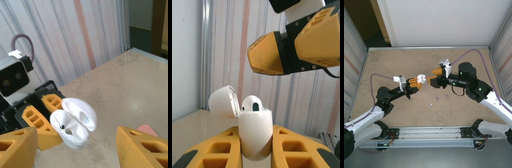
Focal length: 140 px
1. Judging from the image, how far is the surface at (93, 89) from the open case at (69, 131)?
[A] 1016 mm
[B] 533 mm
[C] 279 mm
B
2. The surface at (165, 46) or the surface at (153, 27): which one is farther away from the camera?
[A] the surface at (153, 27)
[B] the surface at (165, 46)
A
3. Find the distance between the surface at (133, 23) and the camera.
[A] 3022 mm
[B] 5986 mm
A
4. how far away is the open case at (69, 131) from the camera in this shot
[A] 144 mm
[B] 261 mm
A
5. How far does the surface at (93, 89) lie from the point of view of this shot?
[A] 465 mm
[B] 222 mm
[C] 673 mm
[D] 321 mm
C
